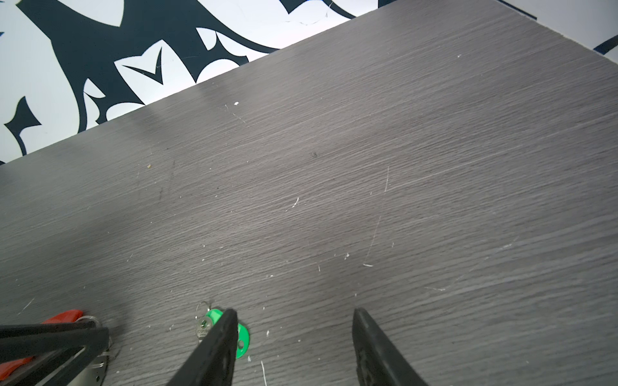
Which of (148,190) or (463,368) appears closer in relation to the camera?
(463,368)

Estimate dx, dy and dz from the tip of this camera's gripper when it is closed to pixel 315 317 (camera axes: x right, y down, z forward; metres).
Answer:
(0.017, 0.039, 0.076)

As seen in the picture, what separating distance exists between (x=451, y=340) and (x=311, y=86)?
12.29 inches

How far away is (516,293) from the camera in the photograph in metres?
0.145

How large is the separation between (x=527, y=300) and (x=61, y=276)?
0.459 metres

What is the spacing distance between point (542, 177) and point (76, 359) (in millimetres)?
399

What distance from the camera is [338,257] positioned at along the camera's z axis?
7.40 inches

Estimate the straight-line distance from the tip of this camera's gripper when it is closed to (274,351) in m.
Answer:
0.096

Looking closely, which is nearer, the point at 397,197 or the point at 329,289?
the point at 329,289

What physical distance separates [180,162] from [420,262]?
0.317 m

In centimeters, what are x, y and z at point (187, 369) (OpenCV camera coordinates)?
(-3.2, 4.8, 6.4)

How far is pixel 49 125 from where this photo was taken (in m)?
0.471

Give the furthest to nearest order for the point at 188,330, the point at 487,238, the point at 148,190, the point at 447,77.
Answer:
the point at 148,190 > the point at 447,77 > the point at 188,330 > the point at 487,238

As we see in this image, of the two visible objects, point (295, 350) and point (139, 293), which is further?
point (139, 293)

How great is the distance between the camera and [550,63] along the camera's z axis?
0.752 feet

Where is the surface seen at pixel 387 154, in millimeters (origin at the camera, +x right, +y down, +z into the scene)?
(97, -40, 226)

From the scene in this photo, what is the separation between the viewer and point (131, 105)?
46.8cm

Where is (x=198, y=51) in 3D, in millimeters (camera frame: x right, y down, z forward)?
(-184, -260, 414)

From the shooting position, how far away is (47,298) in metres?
0.254

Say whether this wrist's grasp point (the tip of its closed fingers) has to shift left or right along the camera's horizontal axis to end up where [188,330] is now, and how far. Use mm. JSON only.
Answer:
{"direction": "left", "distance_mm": 93}

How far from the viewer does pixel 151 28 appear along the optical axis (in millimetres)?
377

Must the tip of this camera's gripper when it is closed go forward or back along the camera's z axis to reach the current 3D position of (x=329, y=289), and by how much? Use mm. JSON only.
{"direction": "forward", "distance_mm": 83}

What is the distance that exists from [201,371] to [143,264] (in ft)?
0.749

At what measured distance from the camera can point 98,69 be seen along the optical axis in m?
0.409

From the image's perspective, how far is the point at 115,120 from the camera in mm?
441

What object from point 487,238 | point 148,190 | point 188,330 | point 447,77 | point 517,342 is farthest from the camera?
point 148,190

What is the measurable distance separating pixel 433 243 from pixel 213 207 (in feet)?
0.731
